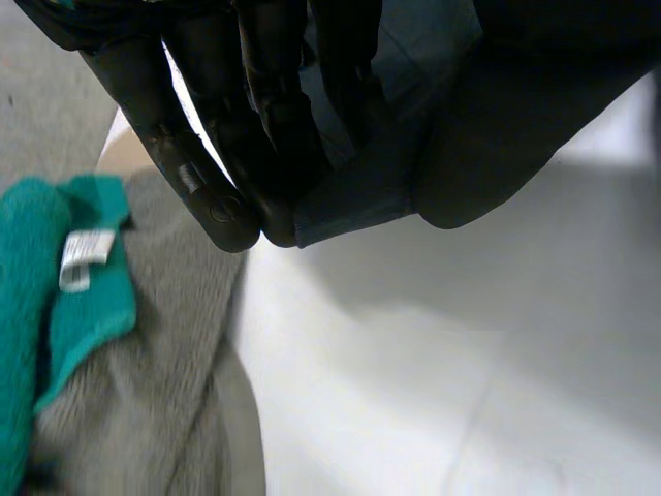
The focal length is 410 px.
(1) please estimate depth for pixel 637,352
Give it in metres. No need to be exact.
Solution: 0.12 m
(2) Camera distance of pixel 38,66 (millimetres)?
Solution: 452 mm
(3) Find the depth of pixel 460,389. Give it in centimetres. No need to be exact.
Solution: 15 cm
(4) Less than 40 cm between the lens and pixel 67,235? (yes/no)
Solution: yes
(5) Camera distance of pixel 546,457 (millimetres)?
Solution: 126 mm
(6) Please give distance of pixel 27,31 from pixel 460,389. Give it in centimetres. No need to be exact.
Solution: 56 cm
